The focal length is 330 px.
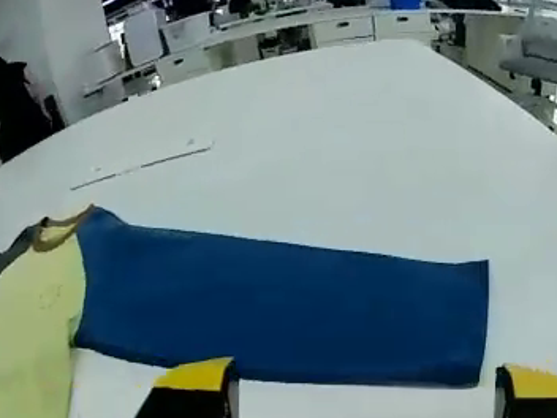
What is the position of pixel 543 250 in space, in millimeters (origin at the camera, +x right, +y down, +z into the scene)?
(189, 31, 185)

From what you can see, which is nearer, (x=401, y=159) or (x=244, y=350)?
(x=244, y=350)

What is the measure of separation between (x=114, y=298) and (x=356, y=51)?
82.9cm

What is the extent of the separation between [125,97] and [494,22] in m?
3.160

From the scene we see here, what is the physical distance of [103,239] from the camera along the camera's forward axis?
13.66 inches

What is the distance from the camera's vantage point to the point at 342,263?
9.24 inches

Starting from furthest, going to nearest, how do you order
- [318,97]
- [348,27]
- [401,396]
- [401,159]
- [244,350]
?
1. [348,27]
2. [318,97]
3. [401,159]
4. [244,350]
5. [401,396]

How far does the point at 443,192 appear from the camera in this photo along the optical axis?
0.888 feet

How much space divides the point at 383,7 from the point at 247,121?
2350 millimetres

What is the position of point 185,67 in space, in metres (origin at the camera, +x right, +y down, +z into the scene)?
(-0.695, -0.971, 2.149)

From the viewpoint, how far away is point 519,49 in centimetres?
174.2

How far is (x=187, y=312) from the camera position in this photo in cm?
23.7

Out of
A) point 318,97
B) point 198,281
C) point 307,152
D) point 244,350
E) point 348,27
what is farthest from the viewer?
point 348,27

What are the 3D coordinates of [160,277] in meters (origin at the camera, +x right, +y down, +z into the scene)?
(-0.105, 0.058, 0.276)

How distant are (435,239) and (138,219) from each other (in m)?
0.320

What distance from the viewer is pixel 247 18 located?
4.398 metres

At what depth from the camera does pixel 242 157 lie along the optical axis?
426mm

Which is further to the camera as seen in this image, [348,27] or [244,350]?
[348,27]

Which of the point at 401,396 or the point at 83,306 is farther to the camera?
the point at 83,306

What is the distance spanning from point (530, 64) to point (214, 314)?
2.483m

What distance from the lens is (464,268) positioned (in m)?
0.197

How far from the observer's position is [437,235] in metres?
0.232

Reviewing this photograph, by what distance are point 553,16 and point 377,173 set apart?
8.241 ft
